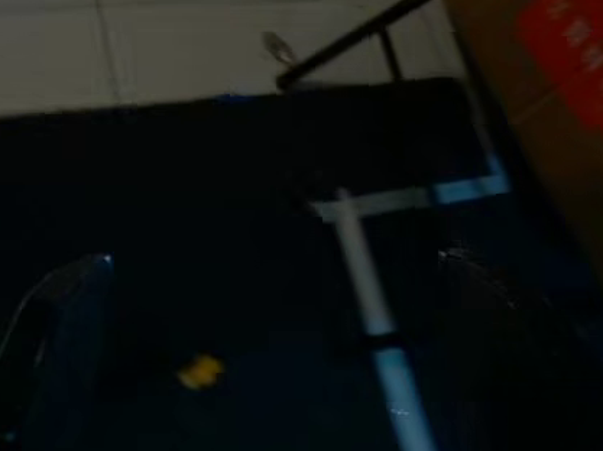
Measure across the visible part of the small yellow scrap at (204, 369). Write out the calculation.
Physical size ≈ 4.9 cm
Edge pixels: (186, 388), (216, 358)
Apparent size = √((216 − 186)² + (388 − 358)²) = 42 px
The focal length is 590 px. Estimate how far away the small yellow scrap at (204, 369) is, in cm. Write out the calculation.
Depth = focal length × physical size ÷ apparent size = 590 × 4.9 ÷ 42 = 68.8 cm
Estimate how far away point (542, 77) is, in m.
0.42
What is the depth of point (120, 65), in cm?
91.9
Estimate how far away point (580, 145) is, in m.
0.40
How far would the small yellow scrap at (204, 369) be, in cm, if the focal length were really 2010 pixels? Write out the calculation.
Depth = focal length × physical size ÷ apparent size = 2010 × 4.9 ÷ 42 = 234.5 cm
